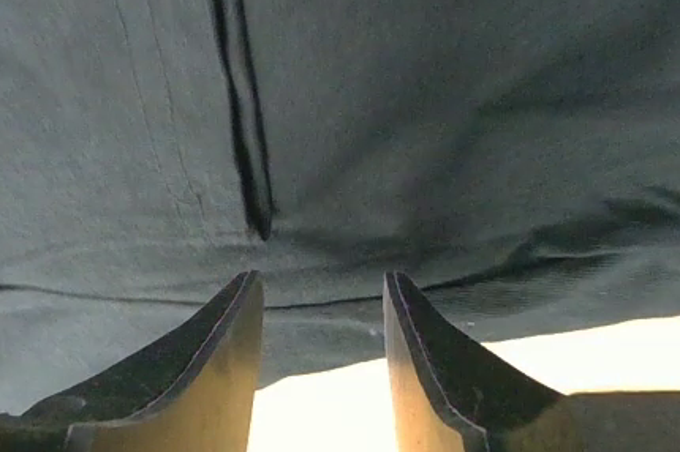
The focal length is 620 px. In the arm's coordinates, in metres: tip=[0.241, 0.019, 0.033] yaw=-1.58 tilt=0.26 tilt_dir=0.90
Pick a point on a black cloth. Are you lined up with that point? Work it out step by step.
Black cloth: pixel (516, 64)
Spot straight below the gripper: (334, 240)
Error right in the picture ≈ 0.038 m
Error up in the picture ≈ 0.052 m
Picture right, in the arm's axes = (cos(yaw), sin(yaw)) = (cos(-1.58), sin(-1.58)) = (-0.009, -1.000)
Picture up, in the arm's axes = (-sin(yaw), cos(yaw)) = (1.000, -0.009)
Move = error right * picture right + error up * picture up = 0.038 * (-0.009, -1.000) + 0.052 * (1.000, -0.009) = (0.052, -0.038) m
New position = tip + move = (0.241, 0.019) + (0.052, -0.038) = (0.293, -0.019) m
Distance to move = sqrt(0.052^2 + (-0.038)^2) = 0.064 m
Lined up (within 0.02 m)? 0.064 >= 0.02, so no
